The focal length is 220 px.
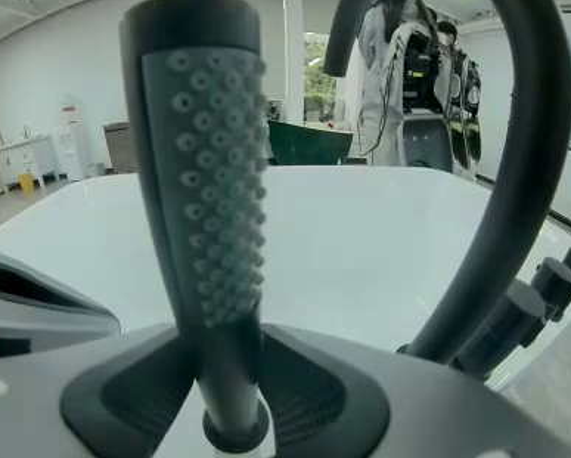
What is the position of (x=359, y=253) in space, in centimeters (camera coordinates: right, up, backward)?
(28.1, -9.2, -86.1)

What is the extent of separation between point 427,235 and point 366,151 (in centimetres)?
54.3

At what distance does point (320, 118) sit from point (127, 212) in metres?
3.478

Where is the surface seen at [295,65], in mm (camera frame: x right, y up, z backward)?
(234, 2175, -2640)

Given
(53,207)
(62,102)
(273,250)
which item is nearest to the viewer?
(53,207)

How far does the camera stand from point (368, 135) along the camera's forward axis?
1135mm

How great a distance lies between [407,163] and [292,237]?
721 millimetres

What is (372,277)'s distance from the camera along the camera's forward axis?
89.0 cm

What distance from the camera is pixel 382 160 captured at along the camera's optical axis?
44.19 inches

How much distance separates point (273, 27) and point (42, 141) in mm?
3767

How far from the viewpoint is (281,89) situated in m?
2.878

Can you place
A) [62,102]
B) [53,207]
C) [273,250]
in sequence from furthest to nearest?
[62,102]
[273,250]
[53,207]

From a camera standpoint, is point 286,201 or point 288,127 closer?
point 286,201

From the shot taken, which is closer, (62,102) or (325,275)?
(325,275)

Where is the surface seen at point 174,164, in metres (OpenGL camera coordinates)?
(-0.026, 0.016, -0.048)

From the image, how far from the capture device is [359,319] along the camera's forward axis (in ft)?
2.481

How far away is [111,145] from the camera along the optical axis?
2.073m

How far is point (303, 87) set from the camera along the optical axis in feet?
9.182

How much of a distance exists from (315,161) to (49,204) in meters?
2.627

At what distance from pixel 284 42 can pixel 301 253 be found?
3.164 m

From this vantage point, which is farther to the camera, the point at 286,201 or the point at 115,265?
the point at 286,201

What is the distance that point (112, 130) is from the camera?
196.4 cm

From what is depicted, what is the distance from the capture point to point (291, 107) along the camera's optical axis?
9.466 feet
